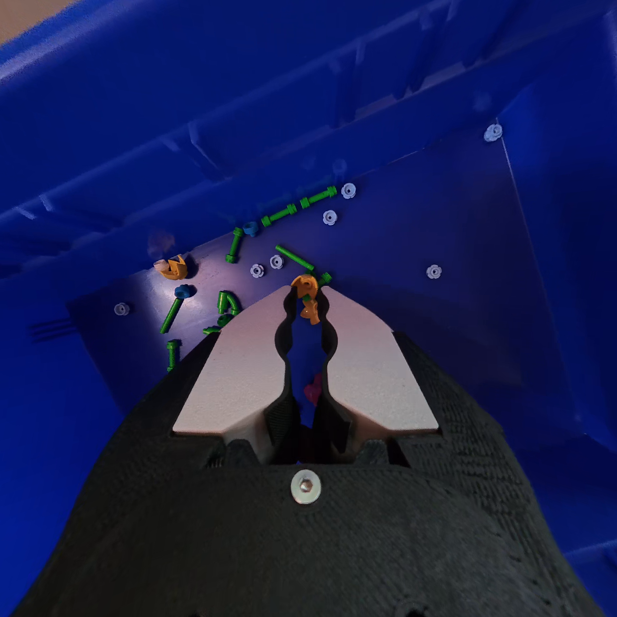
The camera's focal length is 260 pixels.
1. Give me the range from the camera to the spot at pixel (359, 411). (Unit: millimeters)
It's about 67 millimeters away.
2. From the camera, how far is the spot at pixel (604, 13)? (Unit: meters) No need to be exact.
I'd say 0.08 meters.
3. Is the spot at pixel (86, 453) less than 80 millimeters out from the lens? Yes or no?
No
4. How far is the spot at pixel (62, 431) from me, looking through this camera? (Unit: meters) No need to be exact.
Depth: 0.13 meters.
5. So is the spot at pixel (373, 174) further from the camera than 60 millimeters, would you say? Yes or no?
Yes
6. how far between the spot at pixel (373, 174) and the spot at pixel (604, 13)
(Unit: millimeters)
My estimate is 84 millimeters.
